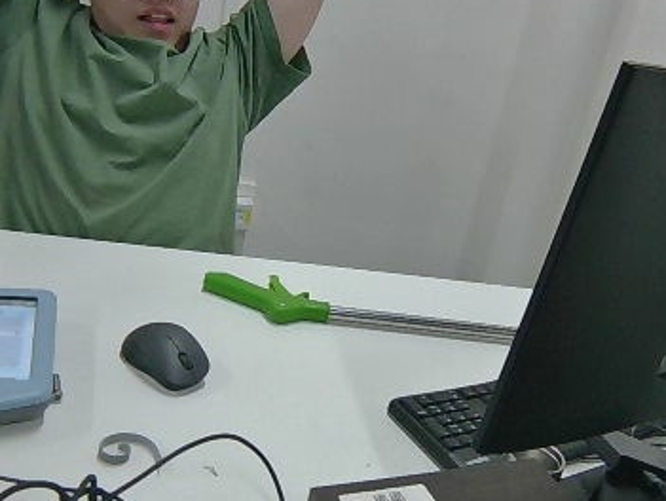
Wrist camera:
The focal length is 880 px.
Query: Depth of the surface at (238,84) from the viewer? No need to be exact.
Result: 4 feet
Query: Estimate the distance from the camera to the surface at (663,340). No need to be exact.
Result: 2 feet
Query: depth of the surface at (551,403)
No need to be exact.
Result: 2 feet
